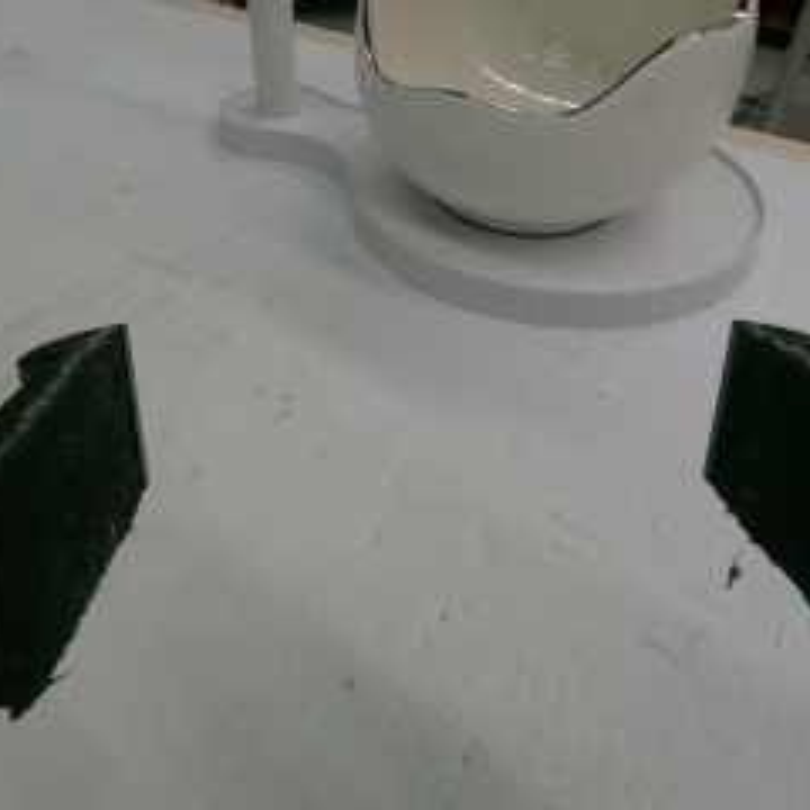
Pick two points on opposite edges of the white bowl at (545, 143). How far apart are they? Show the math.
Actual size ≈ 11.7 cm
Opposite edges: (369, 118), (727, 118)
Apparent size = 727 - 369 = 358 px
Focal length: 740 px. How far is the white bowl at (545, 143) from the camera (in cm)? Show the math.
Depth = focal length * actual size / apparent size = 740 * 11.7 / 358 = 24.2 cm
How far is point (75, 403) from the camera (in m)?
0.091
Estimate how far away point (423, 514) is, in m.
0.196
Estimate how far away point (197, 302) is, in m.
0.266
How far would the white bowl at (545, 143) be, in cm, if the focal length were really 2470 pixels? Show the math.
Depth = focal length * actual size / apparent size = 2470 * 11.7 / 358 = 80.7 cm
